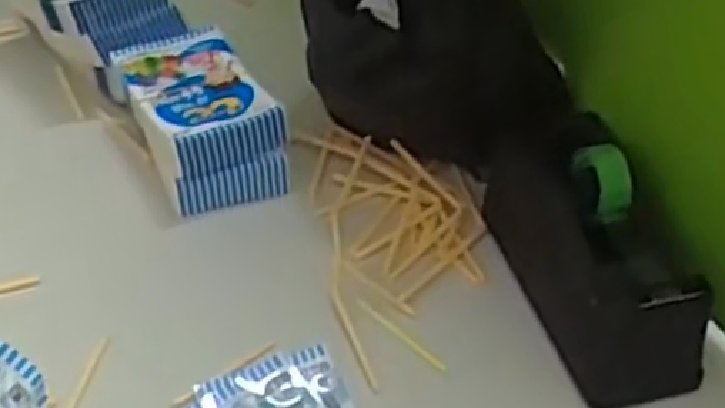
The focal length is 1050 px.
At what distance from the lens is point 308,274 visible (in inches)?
22.00

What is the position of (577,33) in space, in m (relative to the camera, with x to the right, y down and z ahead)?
(0.118, -0.094, 0.574)

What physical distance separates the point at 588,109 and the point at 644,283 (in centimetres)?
12.7

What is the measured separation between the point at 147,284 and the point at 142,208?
0.06 m

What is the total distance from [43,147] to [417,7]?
278 mm

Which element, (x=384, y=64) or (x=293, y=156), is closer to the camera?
(x=384, y=64)

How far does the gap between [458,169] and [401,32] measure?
0.457 feet

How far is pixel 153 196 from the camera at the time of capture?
0.61m

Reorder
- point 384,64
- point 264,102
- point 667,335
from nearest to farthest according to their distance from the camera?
point 667,335 < point 384,64 < point 264,102

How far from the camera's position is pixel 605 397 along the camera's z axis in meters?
0.50

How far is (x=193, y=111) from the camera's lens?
1.972 ft

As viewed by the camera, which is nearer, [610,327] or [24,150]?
[610,327]

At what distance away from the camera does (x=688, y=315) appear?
0.48 meters

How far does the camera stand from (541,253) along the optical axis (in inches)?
20.91

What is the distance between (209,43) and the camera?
0.64 meters

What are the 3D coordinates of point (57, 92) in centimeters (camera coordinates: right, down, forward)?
(-19.7, -7.2, 68.3)

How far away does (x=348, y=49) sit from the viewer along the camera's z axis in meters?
0.56

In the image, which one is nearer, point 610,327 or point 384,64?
point 610,327

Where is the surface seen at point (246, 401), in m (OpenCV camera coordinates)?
(-0.054, 0.091, 0.487)

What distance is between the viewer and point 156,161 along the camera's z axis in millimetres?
619

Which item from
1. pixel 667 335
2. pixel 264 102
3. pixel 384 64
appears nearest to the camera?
pixel 667 335

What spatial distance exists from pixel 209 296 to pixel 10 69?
0.821 ft
